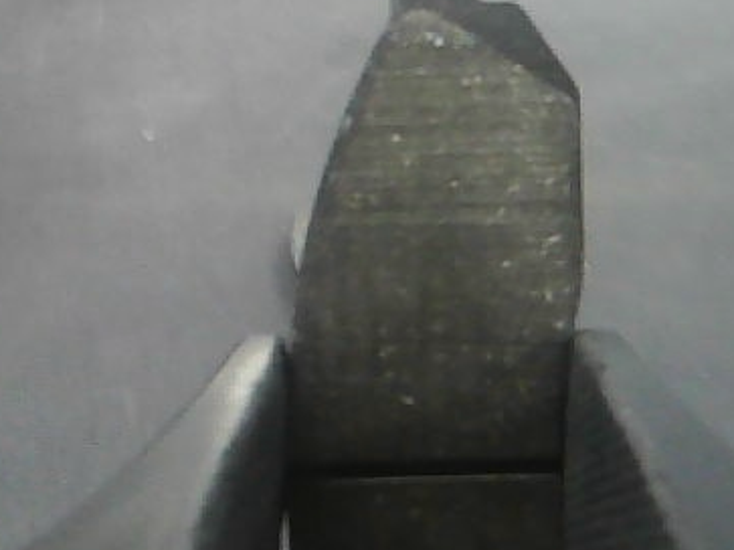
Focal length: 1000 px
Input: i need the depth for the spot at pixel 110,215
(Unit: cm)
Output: 57.5 cm
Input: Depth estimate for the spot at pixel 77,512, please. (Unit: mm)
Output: 90 mm
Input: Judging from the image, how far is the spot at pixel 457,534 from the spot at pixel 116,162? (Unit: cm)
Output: 52.2 cm
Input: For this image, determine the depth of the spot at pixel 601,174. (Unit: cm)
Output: 56.6 cm
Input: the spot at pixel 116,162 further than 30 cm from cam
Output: yes
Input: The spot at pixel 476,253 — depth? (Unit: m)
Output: 0.122 m
